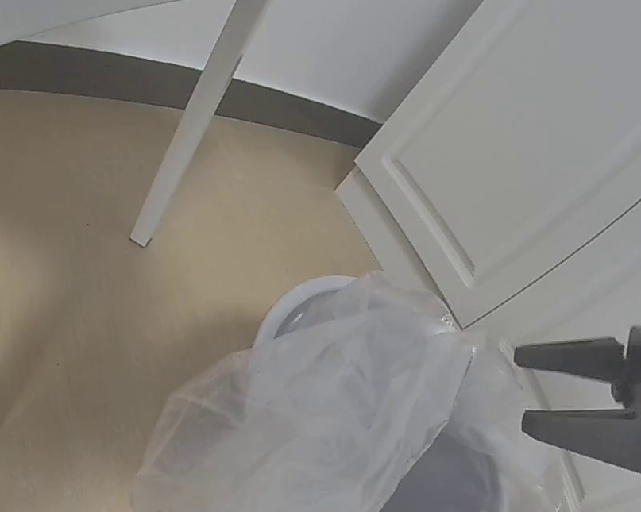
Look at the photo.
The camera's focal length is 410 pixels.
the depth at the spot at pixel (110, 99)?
The camera is 687 millimeters from the spot at pixel (110, 99).

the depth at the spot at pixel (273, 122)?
The camera is 977 millimeters from the spot at pixel (273, 122).

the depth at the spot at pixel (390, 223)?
The camera is 853 millimeters from the spot at pixel (390, 223).

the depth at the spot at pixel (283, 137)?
The camera is 983 millimeters from the spot at pixel (283, 137).

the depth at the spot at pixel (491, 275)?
The camera is 703 millimeters from the spot at pixel (491, 275).

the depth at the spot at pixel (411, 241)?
The camera is 806 millimeters from the spot at pixel (411, 241).

